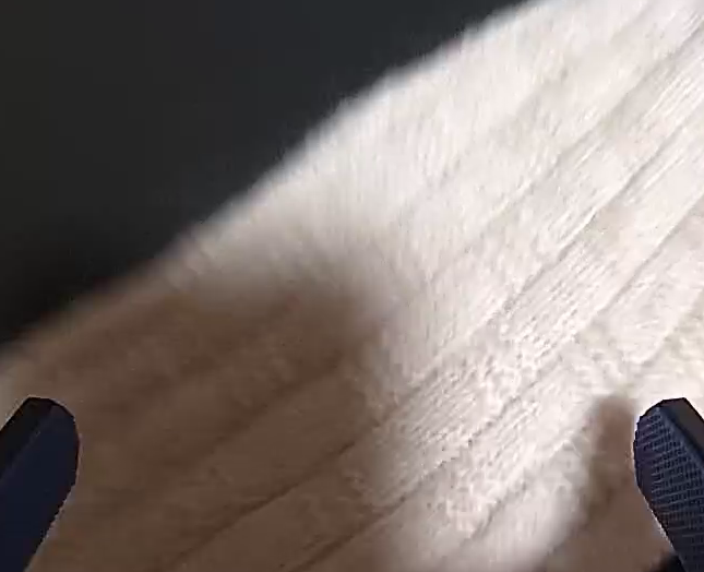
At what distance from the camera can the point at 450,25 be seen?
0.528ft

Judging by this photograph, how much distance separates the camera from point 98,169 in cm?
16.0

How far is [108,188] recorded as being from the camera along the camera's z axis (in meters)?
0.16

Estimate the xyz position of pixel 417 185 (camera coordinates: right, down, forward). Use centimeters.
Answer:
(1.5, -2.3, 15.1)

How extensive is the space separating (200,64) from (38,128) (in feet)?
0.16

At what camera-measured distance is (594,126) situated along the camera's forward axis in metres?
0.15

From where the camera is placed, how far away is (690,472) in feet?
0.31

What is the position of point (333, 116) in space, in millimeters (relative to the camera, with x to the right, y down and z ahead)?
(-4, -40, 157)

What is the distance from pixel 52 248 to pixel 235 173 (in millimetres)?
50

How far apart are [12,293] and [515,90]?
135 mm

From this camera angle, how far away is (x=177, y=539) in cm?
13.4

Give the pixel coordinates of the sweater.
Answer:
[573, 225]

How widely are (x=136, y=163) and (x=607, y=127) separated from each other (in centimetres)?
11.6

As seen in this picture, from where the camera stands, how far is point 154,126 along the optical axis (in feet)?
0.53

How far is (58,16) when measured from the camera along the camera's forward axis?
175 mm
